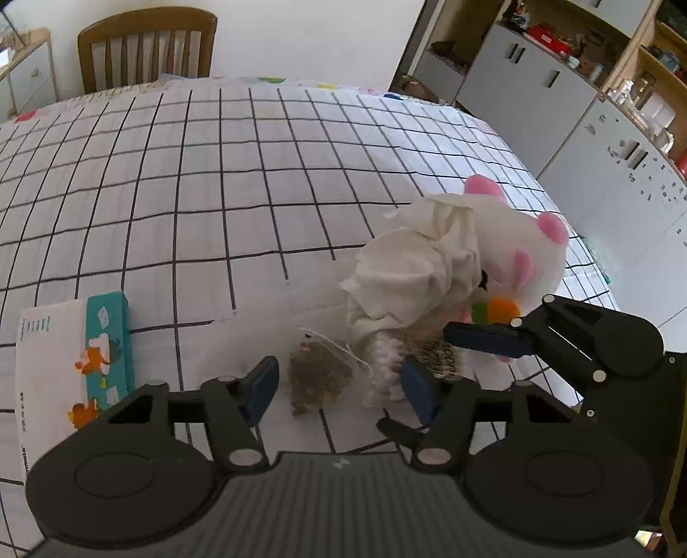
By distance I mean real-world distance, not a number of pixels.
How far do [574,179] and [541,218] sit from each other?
6.287 feet

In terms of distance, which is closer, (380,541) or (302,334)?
(380,541)

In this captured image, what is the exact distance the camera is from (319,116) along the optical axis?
0.35m

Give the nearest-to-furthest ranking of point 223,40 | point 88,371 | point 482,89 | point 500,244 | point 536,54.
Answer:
point 88,371, point 500,244, point 223,40, point 536,54, point 482,89

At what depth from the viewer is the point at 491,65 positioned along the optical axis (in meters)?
1.75

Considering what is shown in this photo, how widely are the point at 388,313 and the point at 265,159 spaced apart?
7.59 inches

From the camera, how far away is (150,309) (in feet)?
0.58

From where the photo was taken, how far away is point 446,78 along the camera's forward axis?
2.19 meters

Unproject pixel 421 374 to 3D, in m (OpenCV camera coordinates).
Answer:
(0.030, 0.033, 0.116)

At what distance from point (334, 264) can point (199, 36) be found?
0.87 metres

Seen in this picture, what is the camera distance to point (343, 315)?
186mm

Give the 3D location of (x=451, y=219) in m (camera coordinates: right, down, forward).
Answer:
(0.070, -0.042, 0.193)

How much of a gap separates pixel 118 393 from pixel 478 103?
263.5 centimetres

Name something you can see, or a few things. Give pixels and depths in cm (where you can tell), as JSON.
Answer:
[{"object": "crumpled white cloth", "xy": [421, 266], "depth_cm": 17.6}, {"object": "white plush toy", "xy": [520, 253], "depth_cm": 18.0}, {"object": "tissue pack", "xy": [107, 338], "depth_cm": 14.1}, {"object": "tea bag", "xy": [320, 378], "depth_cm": 16.7}, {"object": "checked tablecloth", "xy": [214, 180], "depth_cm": 24.9}, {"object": "wooden chair", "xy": [147, 19]}]

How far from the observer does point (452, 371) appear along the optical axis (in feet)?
0.59

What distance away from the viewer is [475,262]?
18.9cm

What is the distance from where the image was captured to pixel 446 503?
1.75 inches

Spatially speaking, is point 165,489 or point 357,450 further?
point 357,450
